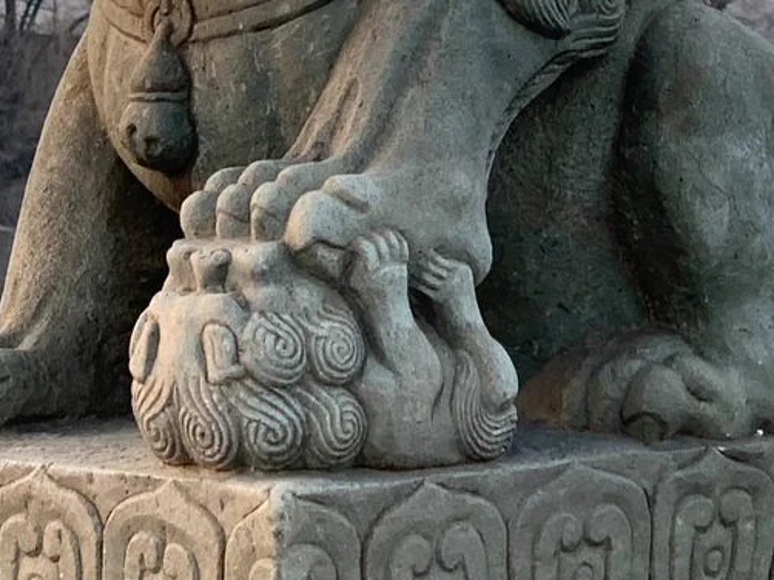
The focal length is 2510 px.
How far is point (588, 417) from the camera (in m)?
3.514
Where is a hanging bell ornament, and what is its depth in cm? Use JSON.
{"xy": [161, 107], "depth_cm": 346.7}
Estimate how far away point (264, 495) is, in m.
3.049
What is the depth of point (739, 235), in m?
3.530
